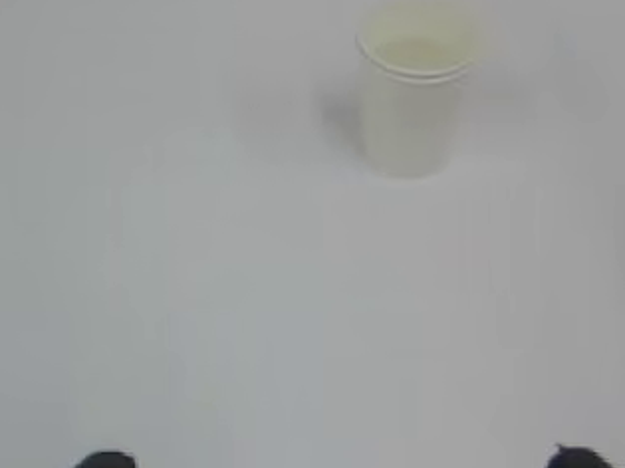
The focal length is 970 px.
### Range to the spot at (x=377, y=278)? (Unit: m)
about 0.508 m

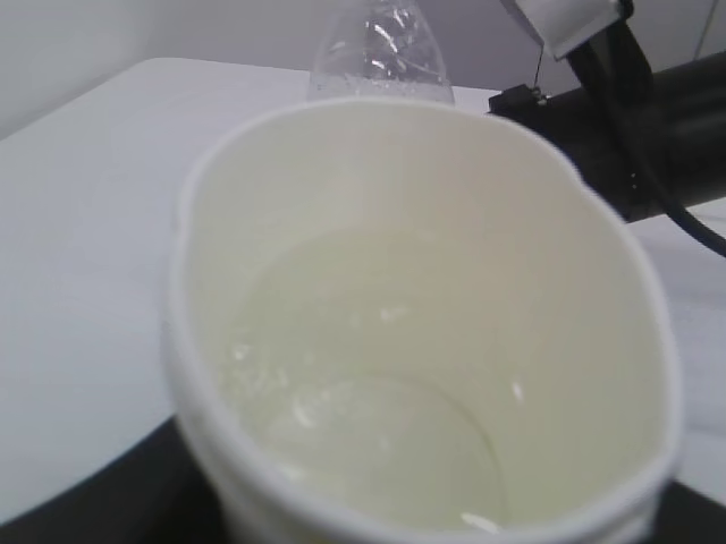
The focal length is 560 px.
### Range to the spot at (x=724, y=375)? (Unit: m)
about 0.248 m

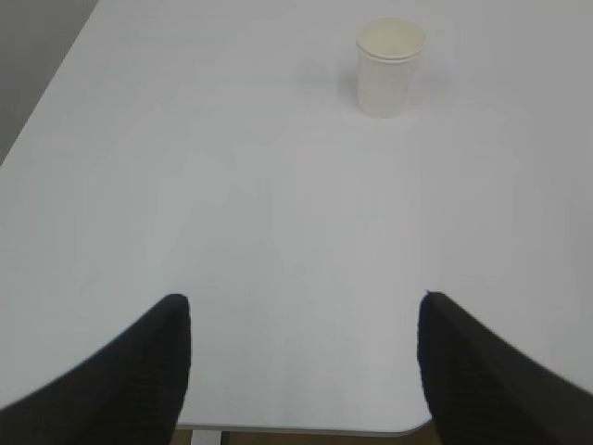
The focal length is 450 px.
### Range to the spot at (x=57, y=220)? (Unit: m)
about 0.427 m

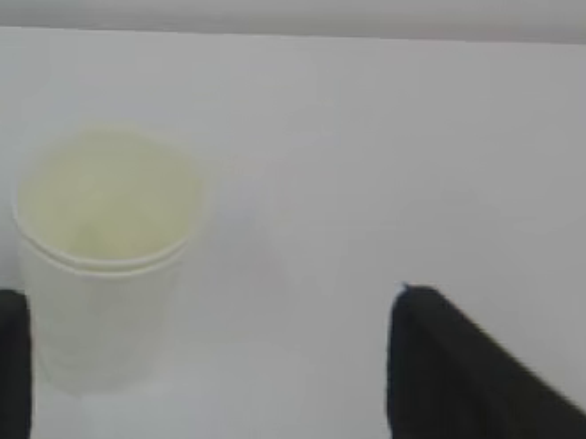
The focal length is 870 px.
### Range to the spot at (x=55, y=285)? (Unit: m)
about 0.297 m

